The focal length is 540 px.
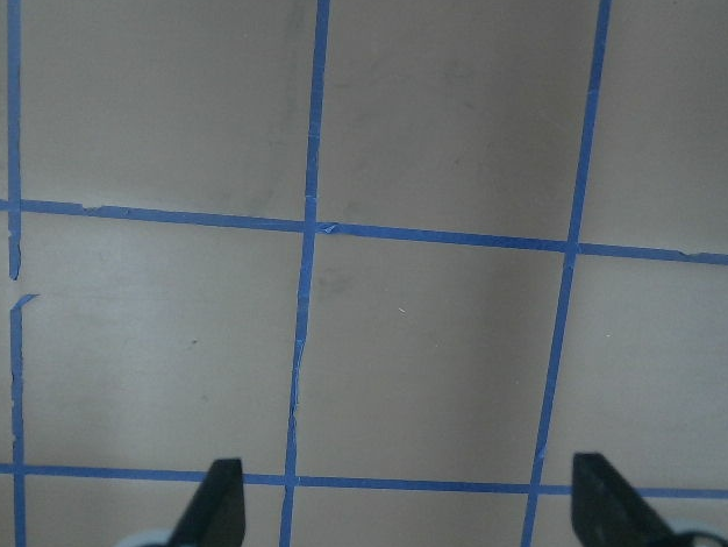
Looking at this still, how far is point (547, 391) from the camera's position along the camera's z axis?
50.8 cm

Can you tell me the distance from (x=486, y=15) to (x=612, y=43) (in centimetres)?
11.1

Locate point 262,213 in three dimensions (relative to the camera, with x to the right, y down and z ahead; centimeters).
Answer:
(-8.7, -5.1, 46.0)

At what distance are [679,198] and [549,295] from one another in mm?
145

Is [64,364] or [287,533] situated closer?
[64,364]

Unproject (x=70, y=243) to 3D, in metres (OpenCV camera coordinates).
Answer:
(-0.247, -0.025, 0.453)

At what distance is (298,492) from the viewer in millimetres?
507

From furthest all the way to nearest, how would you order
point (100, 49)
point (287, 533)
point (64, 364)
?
1. point (287, 533)
2. point (64, 364)
3. point (100, 49)

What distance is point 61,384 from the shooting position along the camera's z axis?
0.47 meters

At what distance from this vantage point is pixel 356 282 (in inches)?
18.75

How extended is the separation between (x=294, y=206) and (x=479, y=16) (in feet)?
0.72

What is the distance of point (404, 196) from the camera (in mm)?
467

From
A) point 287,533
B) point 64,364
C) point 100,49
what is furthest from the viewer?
point 287,533

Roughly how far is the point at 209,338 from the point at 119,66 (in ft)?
0.77

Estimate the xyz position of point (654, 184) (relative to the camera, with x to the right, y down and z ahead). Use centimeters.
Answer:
(25.9, -7.9, 48.1)

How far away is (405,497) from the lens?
516 mm

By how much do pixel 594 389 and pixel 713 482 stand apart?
0.17 m

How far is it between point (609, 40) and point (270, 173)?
1.014 ft

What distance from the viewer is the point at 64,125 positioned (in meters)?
0.44

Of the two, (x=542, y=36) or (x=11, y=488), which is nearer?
(x=542, y=36)

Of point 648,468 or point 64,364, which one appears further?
point 648,468

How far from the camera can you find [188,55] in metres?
0.43

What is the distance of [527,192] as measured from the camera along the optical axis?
0.47 metres
